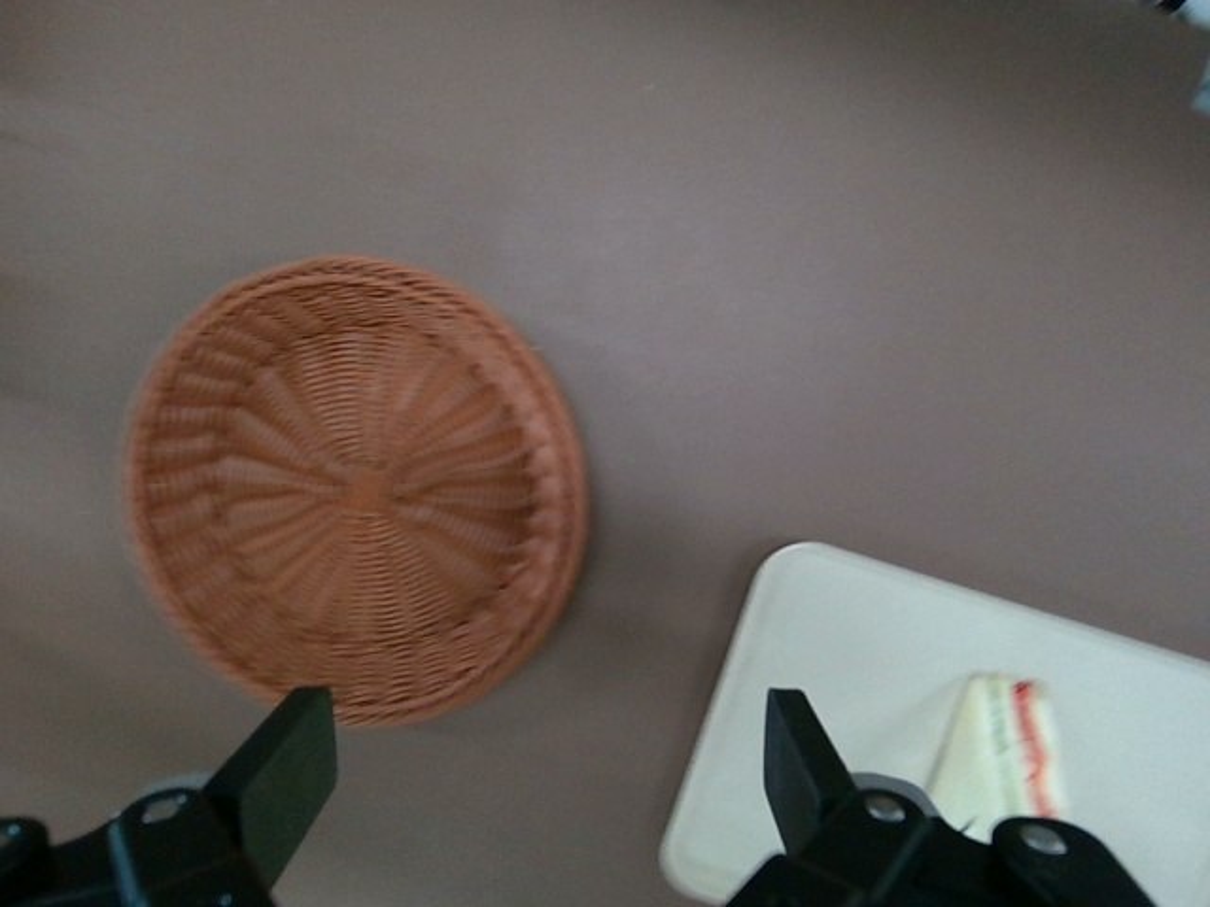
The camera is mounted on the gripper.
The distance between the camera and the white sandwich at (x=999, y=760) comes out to 49.1cm.
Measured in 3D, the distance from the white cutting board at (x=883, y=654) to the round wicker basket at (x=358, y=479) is 37.6cm.
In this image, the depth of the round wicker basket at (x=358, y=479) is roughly 49.2cm.
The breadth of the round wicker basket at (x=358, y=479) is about 29.0cm.
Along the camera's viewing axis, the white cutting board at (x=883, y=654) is 50.0cm out.
